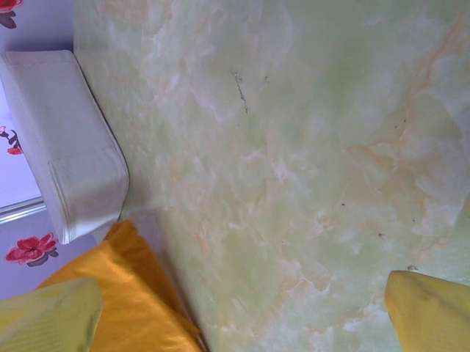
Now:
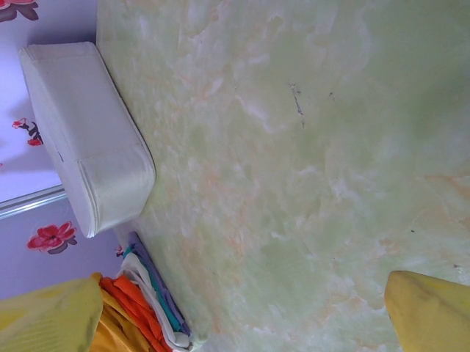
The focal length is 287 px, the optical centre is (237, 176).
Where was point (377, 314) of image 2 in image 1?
[322, 295]
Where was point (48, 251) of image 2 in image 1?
[28, 264]
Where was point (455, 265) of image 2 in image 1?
[380, 234]
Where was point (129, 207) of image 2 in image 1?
[103, 211]
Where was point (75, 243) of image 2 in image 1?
[56, 255]
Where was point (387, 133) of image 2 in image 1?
[313, 110]
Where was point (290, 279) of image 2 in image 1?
[248, 270]
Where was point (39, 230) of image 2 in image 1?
[19, 242]
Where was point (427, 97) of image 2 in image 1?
[340, 71]
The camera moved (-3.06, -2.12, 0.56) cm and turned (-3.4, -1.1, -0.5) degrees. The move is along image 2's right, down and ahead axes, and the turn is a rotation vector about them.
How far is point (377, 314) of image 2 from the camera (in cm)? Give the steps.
Same point in image 1: (322, 295)
Lens distortion: small
Corrected for the turn = (322, 295) rotated by (3.4, 1.1, 0.5) degrees = (325, 277)
Parallax in x = 325 - 377 = -52 px
Pixels from centre = 325 - 237 = 88 px
Depth = (focal length * move right - pixels from centre * move ahead) / parallax = (287 * (-3.06) - 88 * 0.56) / (-52) = (-878.22 - 49.28) / (-52) = -927.5 / (-52) = 17.8 cm
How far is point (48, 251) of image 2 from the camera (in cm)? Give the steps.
Same point in image 1: (28, 264)
Lens distortion: small
Corrected for the turn = (28, 264) rotated by (3.4, 1.1, 0.5) degrees = (39, 243)
Parallax in x = 39 - 48 = -9 px, too small to triangulate
Depth by eye ≈ 76.7 cm
